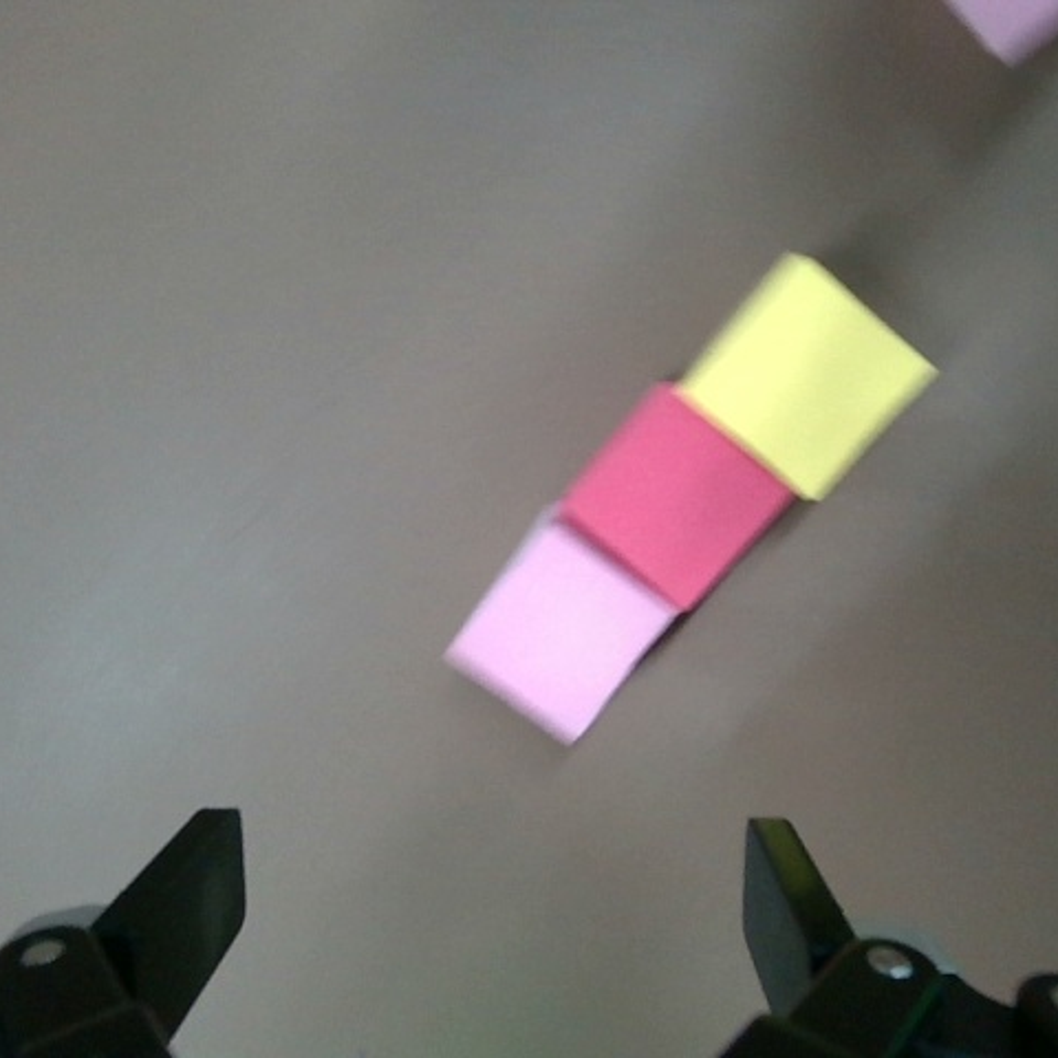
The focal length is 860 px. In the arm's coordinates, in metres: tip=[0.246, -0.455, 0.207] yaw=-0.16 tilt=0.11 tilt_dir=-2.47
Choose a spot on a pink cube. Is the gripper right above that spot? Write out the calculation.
Pink cube: pixel (671, 497)
Spot straight below the gripper: (552, 636)
Gap right in the picture ≈ 0.043 m
Gap up in the picture ≈ 0.052 m
Picture right, in the arm's axes = (cos(yaw), sin(yaw)) = (cos(-0.16), sin(-0.16)) = (0.987, -0.159)
Picture up, in the arm's axes = (-sin(yaw), cos(yaw)) = (0.159, 0.987)
Move = gap right × picture right + gap up × picture up = 0.043 × (0.987, -0.159) + 0.052 × (0.159, 0.987) = (0.051, 0.044) m
Target = tip + move = (0.246, -0.455) + (0.051, 0.044) = (0.297, -0.411) m
Length of the move = √(0.051² + 0.044²) = 0.067 m
Lined up (within 0.02 m)? 0.067 ≥ 0.02, so no
